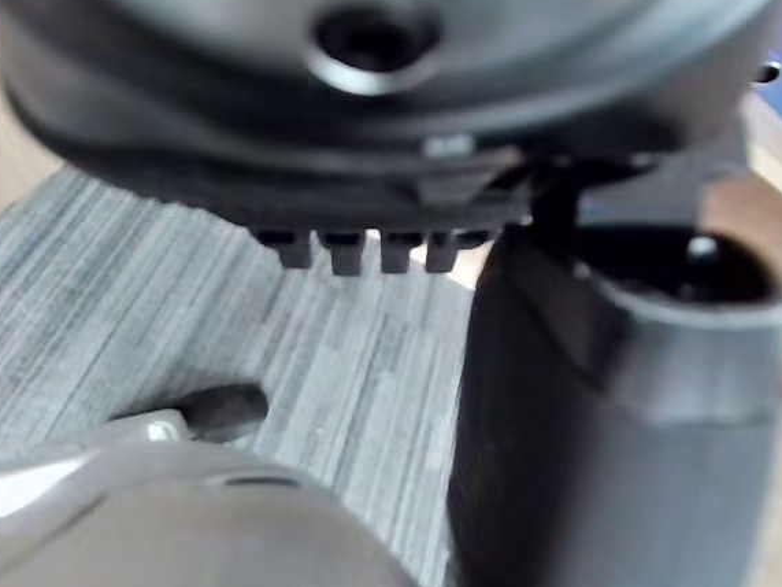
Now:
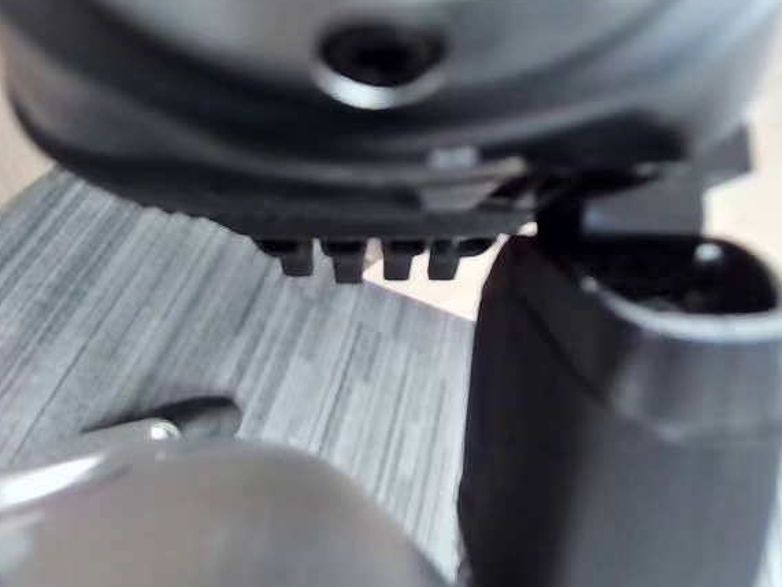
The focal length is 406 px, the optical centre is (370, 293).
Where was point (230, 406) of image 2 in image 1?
[257, 395]
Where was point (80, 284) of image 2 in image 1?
[107, 271]
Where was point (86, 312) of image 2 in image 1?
[114, 298]
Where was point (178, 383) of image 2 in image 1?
[206, 370]
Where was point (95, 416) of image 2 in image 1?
[123, 402]
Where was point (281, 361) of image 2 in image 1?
[307, 350]
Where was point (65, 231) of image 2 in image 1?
[92, 217]
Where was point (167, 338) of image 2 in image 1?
[194, 325]
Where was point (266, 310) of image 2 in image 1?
[291, 299]
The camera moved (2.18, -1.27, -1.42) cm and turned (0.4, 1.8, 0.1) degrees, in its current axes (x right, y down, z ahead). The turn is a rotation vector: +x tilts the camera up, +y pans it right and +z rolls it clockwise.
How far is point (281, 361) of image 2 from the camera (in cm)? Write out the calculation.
Same point in image 1: (307, 350)
Lens distortion: small
With the camera's turn undone = (307, 350) rotated by (-0.4, -1.8, -0.1) degrees = (294, 353)
Disparity in x = 294 - 281 = 13 px
Pixels from centre = 294 - 370 = -76 px
Depth = (focal length * move right - pixels from centre * move ahead) / disparity = (406 * 2.18 - (-76) * (-1.42)) / 13 = (885.08 - 107.92) / 13 = 777.16 / 13 = 59.8 cm
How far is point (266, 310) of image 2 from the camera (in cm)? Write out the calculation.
Same point in image 1: (291, 299)
Lens distortion: small
With the camera's turn undone = (291, 299) rotated by (-0.4, -1.8, -0.1) degrees = (278, 302)
Disparity in x = 278 - 266 = 12 px
Pixels from centre = 278 - 370 = -92 px
Depth = (focal length * move right - pixels from centre * move ahead) / disparity = (406 * 2.18 - (-92) * (-1.42)) / 12 = (885.08 - 130.64) / 12 = 754.44 / 12 = 62.9 cm
